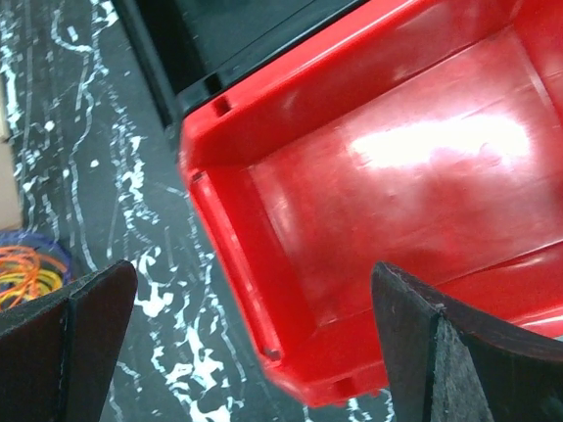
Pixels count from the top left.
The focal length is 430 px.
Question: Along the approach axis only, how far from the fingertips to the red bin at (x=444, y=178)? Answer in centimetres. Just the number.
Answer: 6.3

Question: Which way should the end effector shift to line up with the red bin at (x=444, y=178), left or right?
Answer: right

